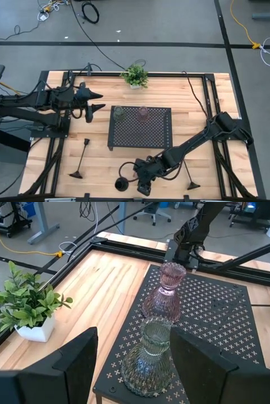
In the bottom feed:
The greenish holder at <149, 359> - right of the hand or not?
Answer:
yes
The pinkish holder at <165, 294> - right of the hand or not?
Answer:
yes
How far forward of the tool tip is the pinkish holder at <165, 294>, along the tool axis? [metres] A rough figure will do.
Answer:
approx. 0.19 metres
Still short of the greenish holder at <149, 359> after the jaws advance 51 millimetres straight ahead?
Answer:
yes
